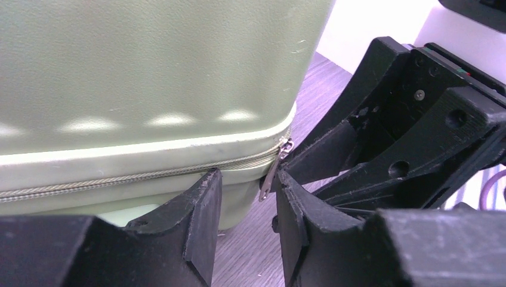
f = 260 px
In this image, is the luggage at (150, 86) less than 0.1 metres from the tips of the fingers?
Answer:
Yes.
How far away is the zip at (250, 161) from the hand's fingertips? Tell me briefly.
Answer:
approx 0.008 metres
